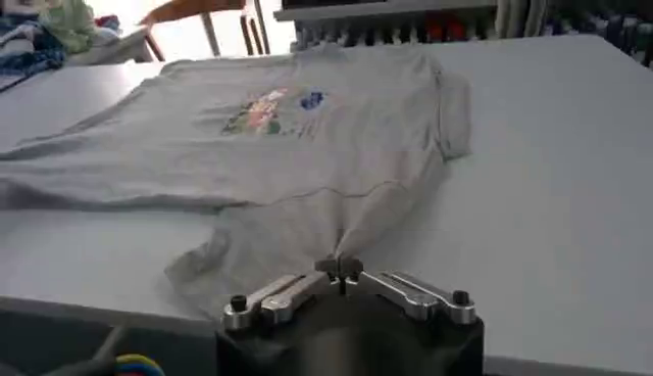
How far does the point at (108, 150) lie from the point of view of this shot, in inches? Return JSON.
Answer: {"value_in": 18.5}
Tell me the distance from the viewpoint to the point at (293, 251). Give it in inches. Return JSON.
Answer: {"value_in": 11.0}
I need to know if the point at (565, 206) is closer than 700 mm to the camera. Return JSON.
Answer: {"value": true}
